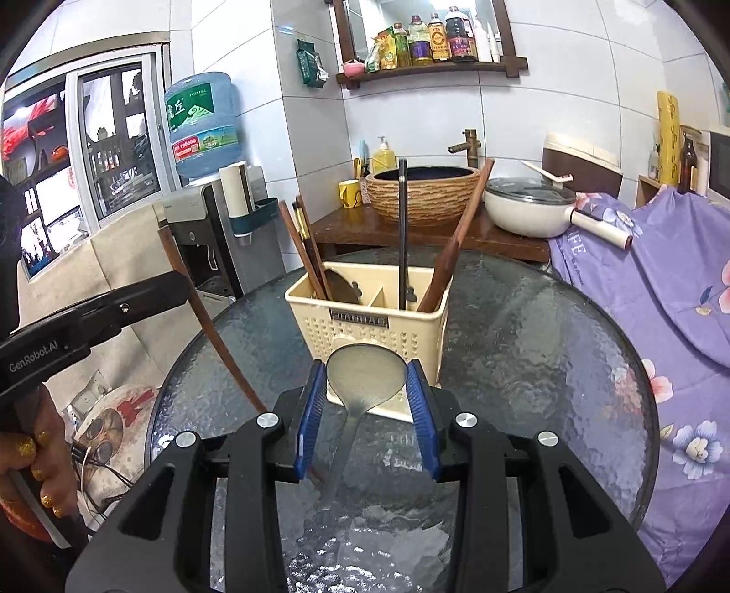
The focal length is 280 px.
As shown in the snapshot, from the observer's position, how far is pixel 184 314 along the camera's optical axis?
104.5 centimetres

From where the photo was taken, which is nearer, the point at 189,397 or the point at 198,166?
the point at 189,397

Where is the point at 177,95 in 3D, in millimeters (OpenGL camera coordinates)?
(-624, 664, -596)

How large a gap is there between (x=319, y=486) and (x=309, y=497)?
0.66 inches

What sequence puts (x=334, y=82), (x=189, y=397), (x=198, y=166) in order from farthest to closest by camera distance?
1. (x=334, y=82)
2. (x=198, y=166)
3. (x=189, y=397)

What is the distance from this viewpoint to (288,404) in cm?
8.6

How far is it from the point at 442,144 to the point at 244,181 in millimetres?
761

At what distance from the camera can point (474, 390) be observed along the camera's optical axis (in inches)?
12.28

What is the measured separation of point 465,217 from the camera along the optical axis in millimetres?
225

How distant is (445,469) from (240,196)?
35.05 inches

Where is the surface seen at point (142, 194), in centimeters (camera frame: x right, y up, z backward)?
(-90.7, 40.6, -82.0)

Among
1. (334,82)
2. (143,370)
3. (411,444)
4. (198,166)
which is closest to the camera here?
(411,444)

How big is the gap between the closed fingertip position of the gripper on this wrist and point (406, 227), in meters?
0.166

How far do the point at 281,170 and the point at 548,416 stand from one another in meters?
1.011

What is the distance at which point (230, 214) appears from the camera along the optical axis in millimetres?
810

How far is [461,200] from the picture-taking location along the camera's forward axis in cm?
74.2

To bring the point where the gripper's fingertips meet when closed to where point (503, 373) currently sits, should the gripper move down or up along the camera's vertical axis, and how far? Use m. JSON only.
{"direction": "down", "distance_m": 0.066}

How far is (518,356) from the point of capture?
34.2 centimetres

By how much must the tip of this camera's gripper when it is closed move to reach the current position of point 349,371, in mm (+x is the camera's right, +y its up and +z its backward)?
(-9, -1, -3)

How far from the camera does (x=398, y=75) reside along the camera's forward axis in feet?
2.861

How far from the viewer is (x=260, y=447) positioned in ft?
0.203

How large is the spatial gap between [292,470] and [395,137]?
1.224 meters

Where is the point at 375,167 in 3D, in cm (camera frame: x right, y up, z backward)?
(4.2, 52.7, -108.7)

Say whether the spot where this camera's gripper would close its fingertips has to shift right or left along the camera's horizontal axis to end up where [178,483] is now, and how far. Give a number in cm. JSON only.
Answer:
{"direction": "left", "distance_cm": 4.5}

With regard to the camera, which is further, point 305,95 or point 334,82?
point 334,82

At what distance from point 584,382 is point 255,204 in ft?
3.404
